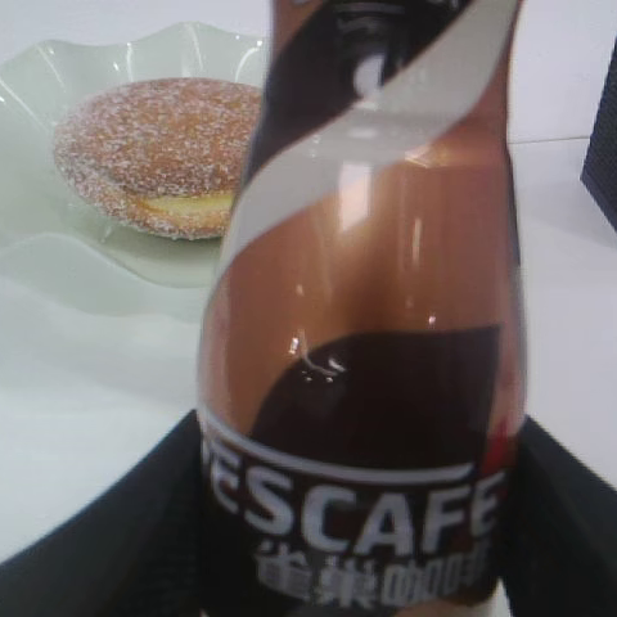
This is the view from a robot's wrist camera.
Input: Teleop question: on the wrist feed, do I drive up or down to aim at the bottle near (361, 369)?
Output: up
Input: The bottle near (361, 369) — depth (inches)? Digits only.
Output: 3.2
